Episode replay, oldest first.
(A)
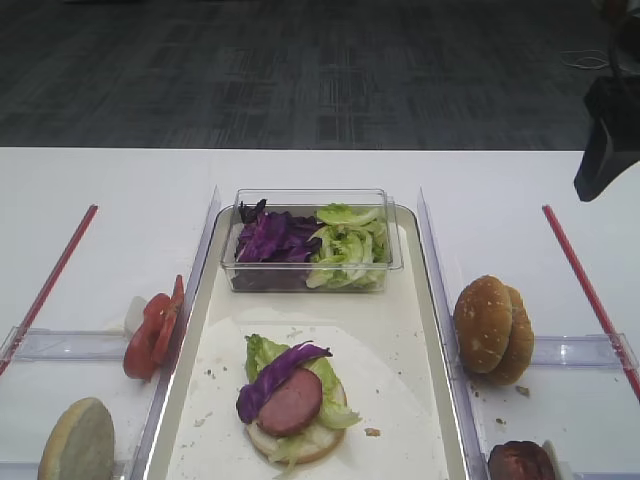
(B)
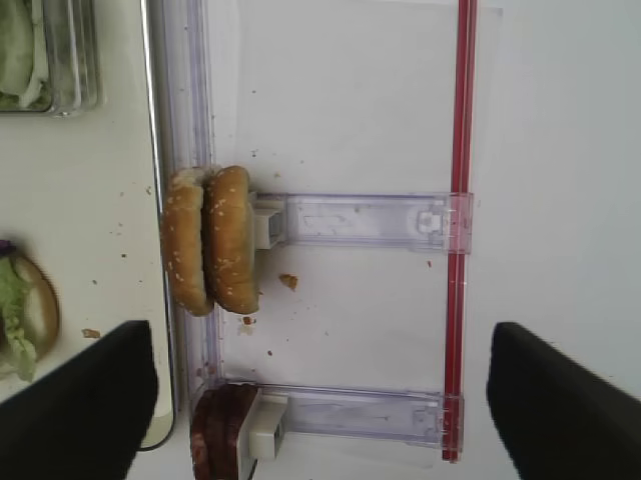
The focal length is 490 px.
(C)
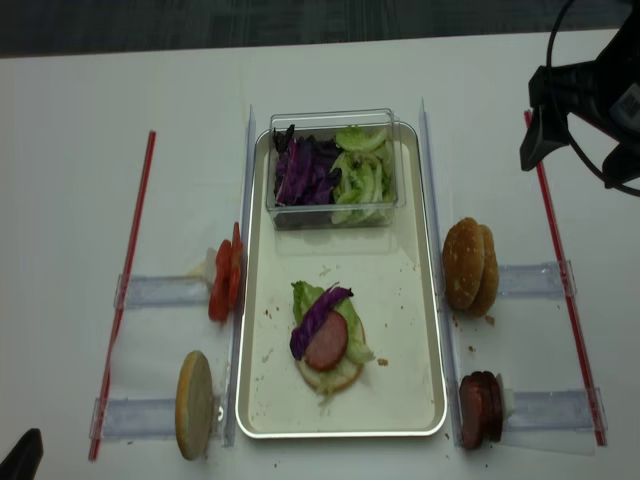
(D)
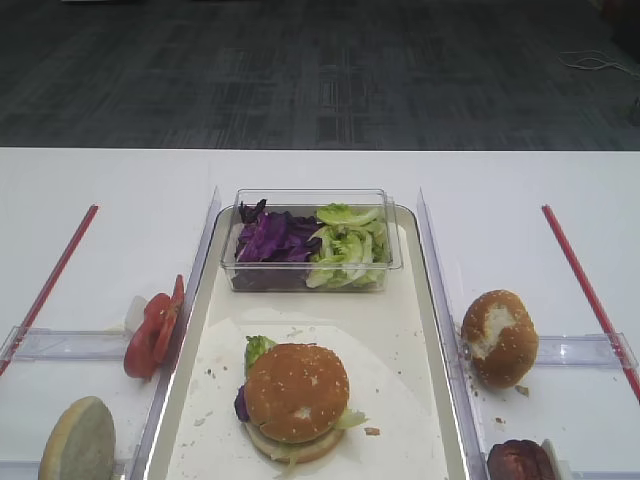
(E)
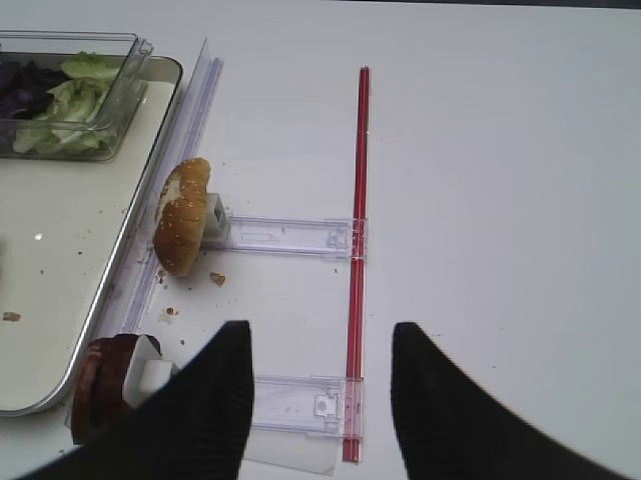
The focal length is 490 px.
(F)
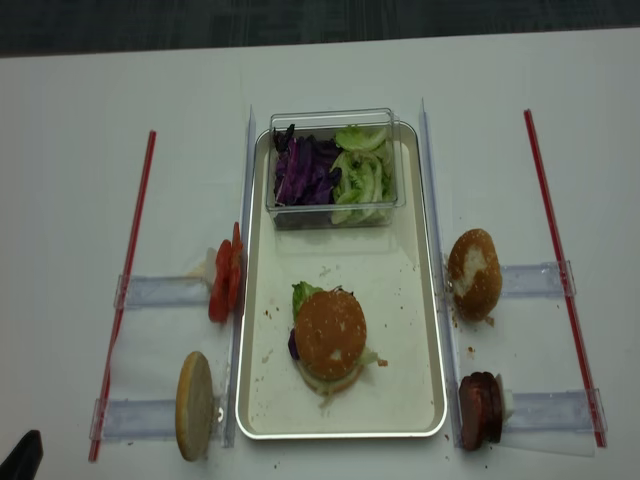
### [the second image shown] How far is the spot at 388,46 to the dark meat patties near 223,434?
The distance is about 252 millimeters.

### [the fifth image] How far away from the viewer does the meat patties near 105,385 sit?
281 millimeters.

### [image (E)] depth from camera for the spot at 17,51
About 511 millimeters.

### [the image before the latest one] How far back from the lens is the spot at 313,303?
About 372 millimeters.

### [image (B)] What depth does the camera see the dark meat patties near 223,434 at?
About 295 millimeters from the camera.

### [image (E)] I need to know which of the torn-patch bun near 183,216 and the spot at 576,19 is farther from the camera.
Farther: the spot at 576,19

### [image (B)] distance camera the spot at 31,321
Roughly 336 millimeters.

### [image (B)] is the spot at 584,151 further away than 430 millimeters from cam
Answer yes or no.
no

